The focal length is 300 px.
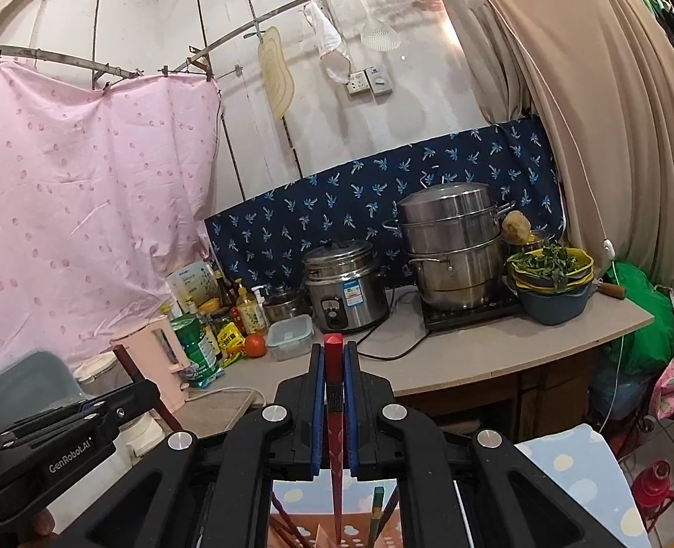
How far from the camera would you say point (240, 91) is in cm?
116.4

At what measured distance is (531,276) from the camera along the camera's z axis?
61.9 cm

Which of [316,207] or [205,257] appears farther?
[205,257]

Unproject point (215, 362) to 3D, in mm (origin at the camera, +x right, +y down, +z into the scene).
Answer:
(-383, 279, 884)

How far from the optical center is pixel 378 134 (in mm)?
1130

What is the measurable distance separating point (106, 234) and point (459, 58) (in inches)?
58.08

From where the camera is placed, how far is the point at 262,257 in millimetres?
1276

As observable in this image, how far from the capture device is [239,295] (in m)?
1.139

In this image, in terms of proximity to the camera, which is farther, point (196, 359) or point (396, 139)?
point (396, 139)

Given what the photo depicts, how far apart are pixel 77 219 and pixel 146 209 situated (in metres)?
0.323

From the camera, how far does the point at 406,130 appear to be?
110.6 cm

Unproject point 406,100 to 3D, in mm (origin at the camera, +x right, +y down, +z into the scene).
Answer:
(279, -699, 1071)

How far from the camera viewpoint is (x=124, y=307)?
2.577 feet

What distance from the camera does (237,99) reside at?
1178 mm

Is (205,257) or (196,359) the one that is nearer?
(196,359)

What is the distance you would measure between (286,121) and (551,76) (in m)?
1.068

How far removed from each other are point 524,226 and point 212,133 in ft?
4.230
